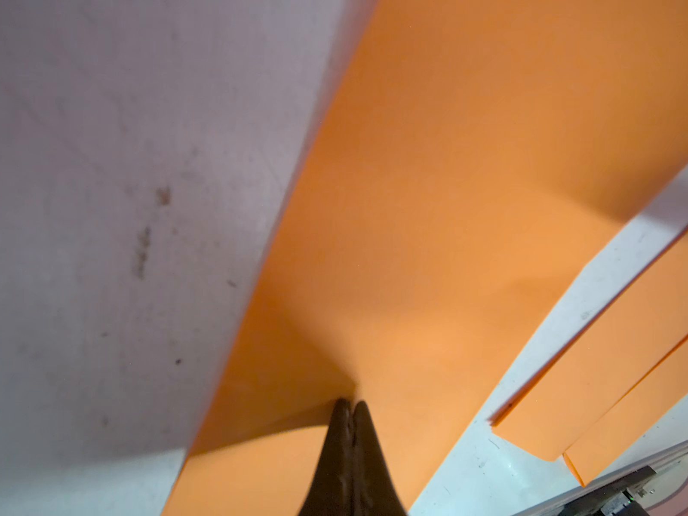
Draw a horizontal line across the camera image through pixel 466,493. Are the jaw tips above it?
Yes.
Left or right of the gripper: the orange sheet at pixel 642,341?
Should be right.
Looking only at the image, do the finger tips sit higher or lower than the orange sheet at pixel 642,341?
The finger tips are lower in the image.
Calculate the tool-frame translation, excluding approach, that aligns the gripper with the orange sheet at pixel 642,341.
Shift 165mm to the right and 25mm down.
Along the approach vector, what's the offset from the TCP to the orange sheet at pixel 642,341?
That'd be 60mm.
